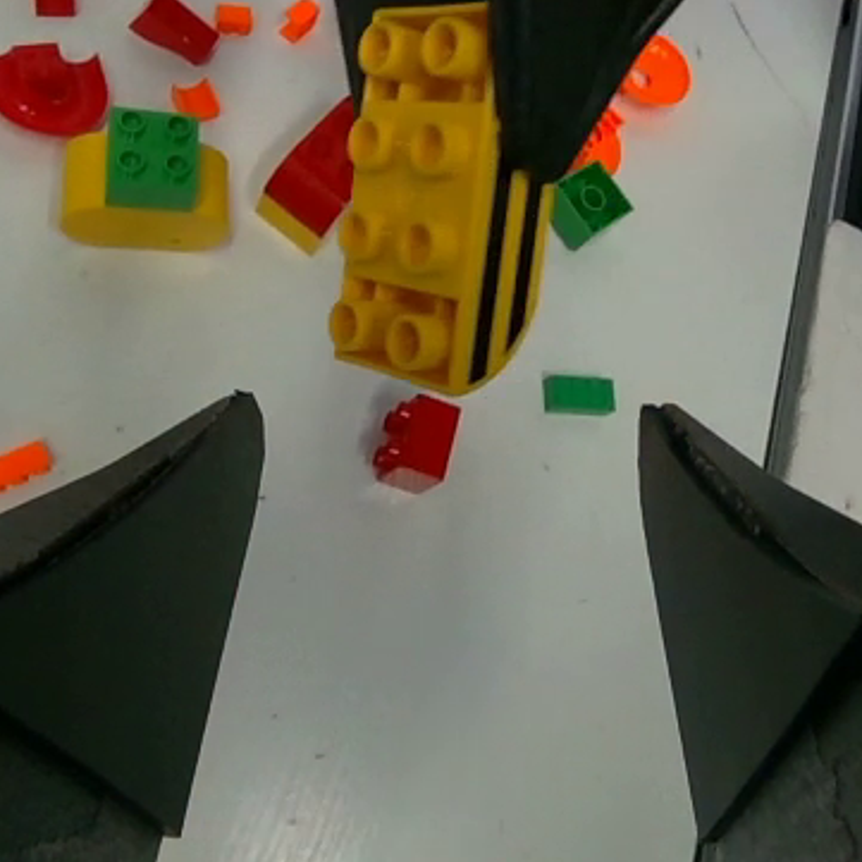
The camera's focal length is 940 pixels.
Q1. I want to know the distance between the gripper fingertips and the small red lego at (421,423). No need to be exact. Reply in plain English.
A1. About 222 millimeters from the small red lego at (421,423).

